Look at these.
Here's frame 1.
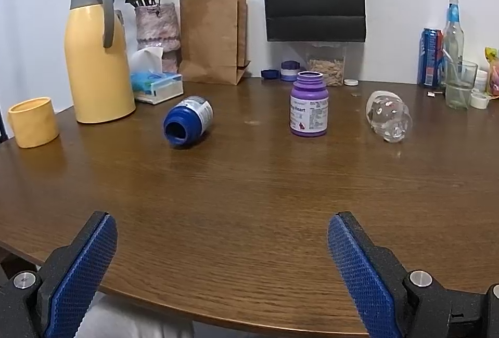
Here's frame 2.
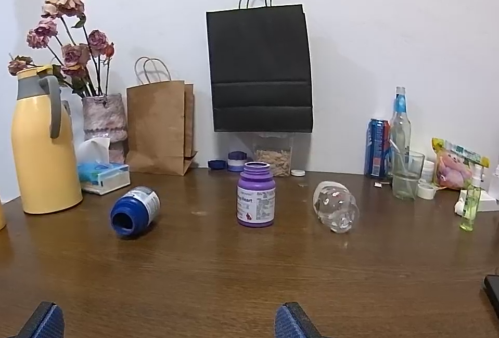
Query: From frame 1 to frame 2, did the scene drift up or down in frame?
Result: down
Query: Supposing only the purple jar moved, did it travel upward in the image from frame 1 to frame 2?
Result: no
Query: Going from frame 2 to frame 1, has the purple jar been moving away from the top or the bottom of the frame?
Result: the bottom
